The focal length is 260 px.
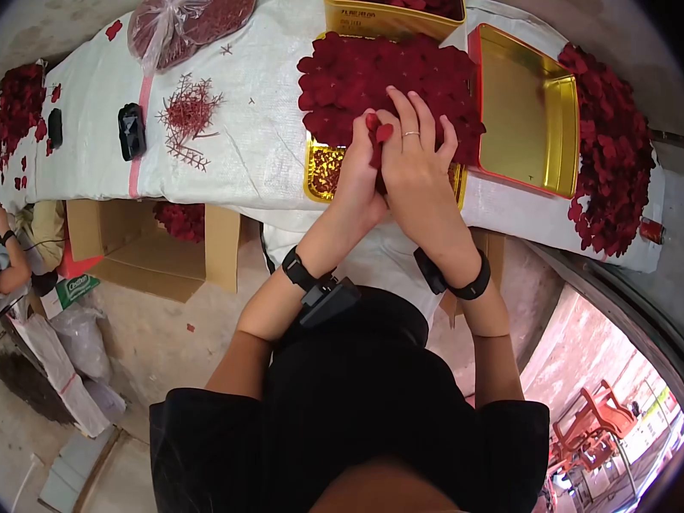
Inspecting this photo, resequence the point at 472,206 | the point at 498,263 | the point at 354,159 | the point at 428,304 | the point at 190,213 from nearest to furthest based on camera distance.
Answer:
the point at 354,159, the point at 472,206, the point at 428,304, the point at 498,263, the point at 190,213

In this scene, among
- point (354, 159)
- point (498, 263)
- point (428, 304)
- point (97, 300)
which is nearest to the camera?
point (354, 159)

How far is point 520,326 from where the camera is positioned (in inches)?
49.05

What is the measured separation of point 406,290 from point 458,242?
0.631 ft

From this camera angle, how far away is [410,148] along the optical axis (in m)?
0.233

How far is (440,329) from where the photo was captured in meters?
1.189

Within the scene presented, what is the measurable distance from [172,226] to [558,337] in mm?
2248

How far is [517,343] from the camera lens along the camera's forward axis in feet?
4.273

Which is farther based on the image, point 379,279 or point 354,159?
point 379,279

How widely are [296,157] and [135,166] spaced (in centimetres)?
31.7

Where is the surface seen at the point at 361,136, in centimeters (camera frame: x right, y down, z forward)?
(2.0, -12.0, 24.4)

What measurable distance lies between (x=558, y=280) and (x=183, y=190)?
1661 millimetres

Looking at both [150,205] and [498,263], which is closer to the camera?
[498,263]

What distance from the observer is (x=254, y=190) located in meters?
0.380

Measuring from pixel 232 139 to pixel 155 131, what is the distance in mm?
166

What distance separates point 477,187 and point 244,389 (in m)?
0.438

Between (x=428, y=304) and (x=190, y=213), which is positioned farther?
(x=190, y=213)

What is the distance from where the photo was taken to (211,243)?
0.630 metres

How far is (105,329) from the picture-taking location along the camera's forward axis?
1178 mm

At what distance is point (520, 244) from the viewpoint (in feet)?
3.435

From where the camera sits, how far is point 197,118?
13.24 inches

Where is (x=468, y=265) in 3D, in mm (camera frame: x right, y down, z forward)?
(132, 9, 251)

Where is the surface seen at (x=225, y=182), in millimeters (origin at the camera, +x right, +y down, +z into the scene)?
(-182, -118, 376)
